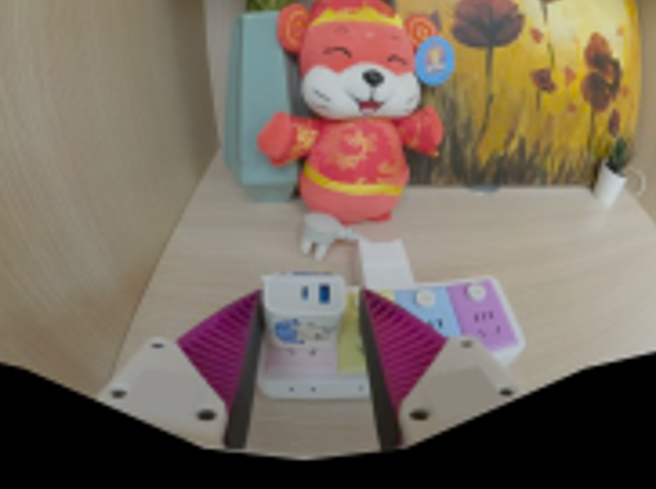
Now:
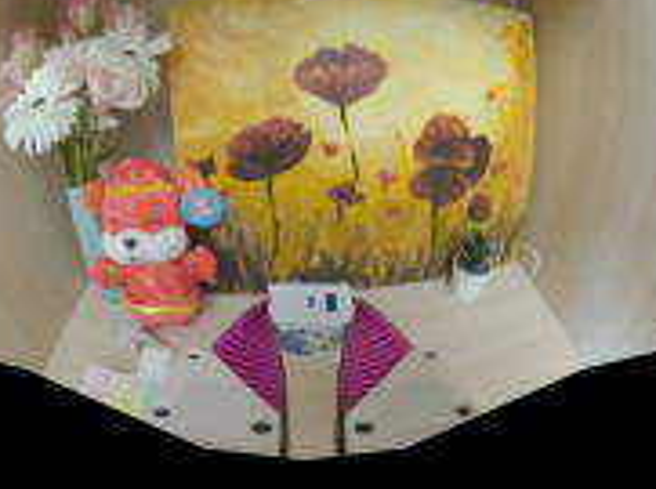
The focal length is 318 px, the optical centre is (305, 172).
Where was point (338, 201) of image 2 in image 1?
[538, 86]
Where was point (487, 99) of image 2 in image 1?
[618, 33]
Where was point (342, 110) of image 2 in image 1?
[543, 5]
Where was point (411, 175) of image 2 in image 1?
[582, 77]
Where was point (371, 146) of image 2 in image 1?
[561, 43]
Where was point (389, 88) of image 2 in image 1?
[569, 0]
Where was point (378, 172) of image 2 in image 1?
[565, 66]
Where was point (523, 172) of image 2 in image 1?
[635, 101]
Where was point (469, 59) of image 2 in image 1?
out of view
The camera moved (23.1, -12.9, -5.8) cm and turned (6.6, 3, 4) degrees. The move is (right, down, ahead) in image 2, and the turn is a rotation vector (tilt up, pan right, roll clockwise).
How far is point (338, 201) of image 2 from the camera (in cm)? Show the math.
In image 1: (538, 86)
Lens distortion: too large to triangulate
Depth ~ 39.3 cm
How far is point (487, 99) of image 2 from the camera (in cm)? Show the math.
In image 1: (618, 33)
Lens distortion: too large to triangulate
Depth ~ 36.0 cm
